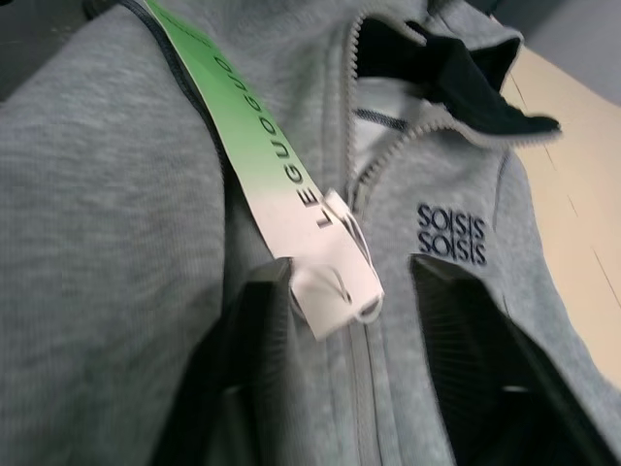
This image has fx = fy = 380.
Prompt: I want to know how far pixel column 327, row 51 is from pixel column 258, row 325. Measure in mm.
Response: Approx. 144 millimeters.

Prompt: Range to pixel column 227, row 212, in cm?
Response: Approx. 12.5 centimeters.

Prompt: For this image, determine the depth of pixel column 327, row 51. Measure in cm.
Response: Approx. 17.2 centimeters.

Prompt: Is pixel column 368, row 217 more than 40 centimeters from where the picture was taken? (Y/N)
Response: N.

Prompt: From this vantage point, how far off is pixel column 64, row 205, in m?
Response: Approx. 0.097 meters.

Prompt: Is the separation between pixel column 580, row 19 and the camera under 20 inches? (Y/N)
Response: N.

